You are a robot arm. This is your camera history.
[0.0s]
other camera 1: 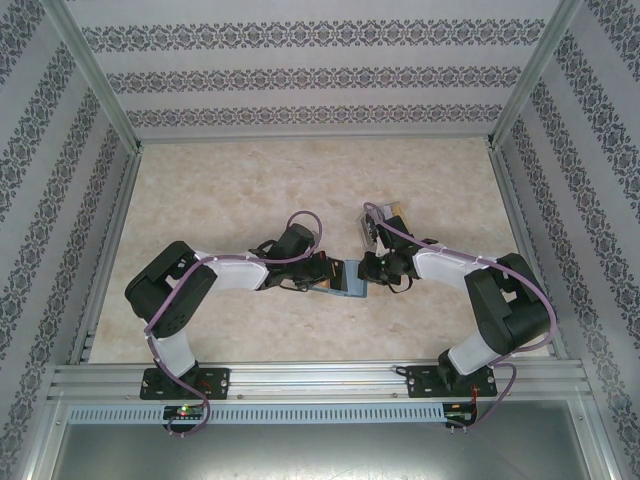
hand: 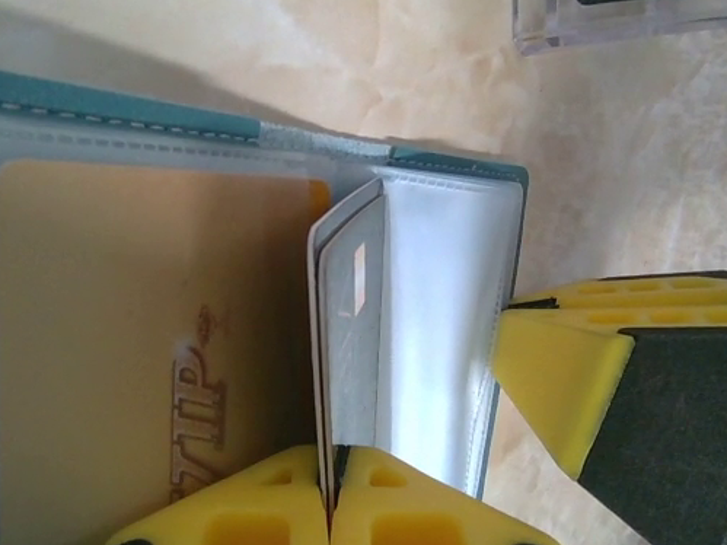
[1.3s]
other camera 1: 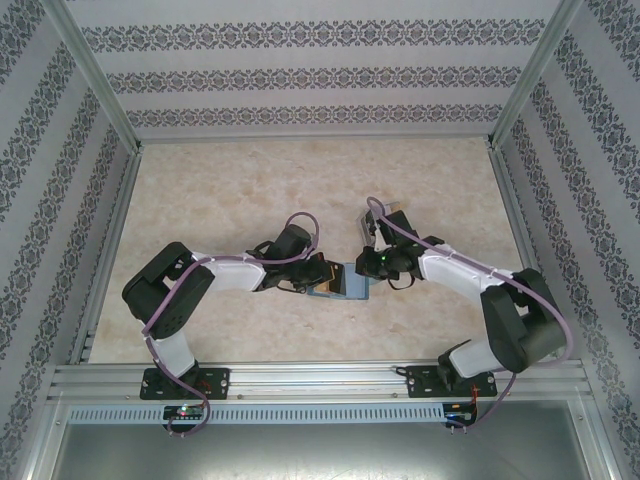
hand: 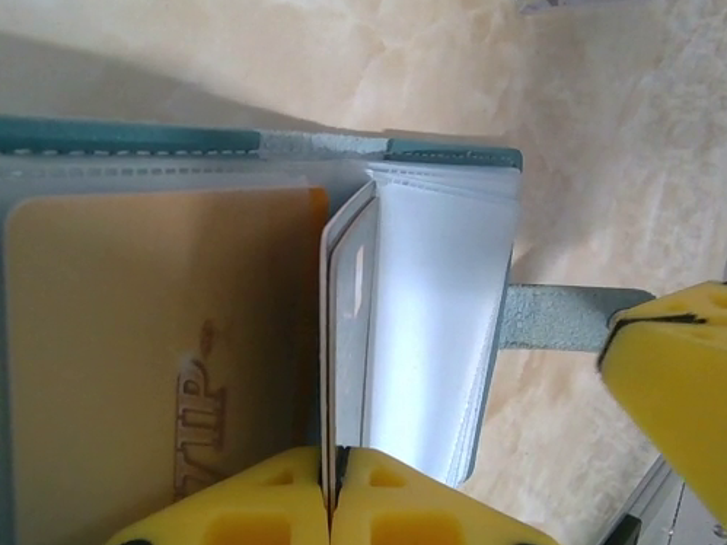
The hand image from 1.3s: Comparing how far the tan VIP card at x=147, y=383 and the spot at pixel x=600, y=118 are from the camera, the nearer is the tan VIP card at x=147, y=383.
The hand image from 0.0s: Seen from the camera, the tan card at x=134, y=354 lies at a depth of 8.1 cm.
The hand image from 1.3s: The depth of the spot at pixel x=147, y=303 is 8.0 cm.
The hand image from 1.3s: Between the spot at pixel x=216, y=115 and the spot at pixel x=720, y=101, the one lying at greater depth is the spot at pixel x=720, y=101.
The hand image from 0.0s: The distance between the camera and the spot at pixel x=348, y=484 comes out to 7.7 cm.
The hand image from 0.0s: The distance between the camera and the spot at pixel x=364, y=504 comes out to 7.2 cm.
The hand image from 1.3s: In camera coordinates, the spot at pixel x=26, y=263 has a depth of 6.6 cm.
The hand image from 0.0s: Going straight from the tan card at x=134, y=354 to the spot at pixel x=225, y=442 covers 2.5 cm.
